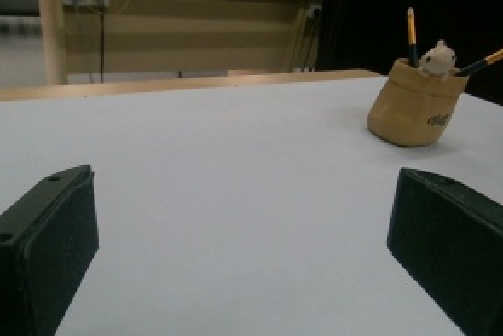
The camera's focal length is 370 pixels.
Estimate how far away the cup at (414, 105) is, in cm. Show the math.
Real size ≈ 7.3 cm
Edges: (395, 144), (430, 75)
Apparent size = √((430 − 395)² + (144 − 75)²) = 77 px
Distance from the camera = focal length × real size / apparent size = 370 × 7.3 / 77 = 35.1 cm
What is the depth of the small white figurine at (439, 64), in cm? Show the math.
Real size ≈ 3.1 cm
Edges: (427, 52), (450, 74)
Apparent size = √((450 − 427)² + (74 − 52)²) = 32 px
Distance from the camera = focal length × real size / apparent size = 370 × 3.1 / 32 = 35.8 cm
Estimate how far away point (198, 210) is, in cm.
25.4
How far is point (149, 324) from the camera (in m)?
0.17
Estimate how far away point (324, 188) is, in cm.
29.8
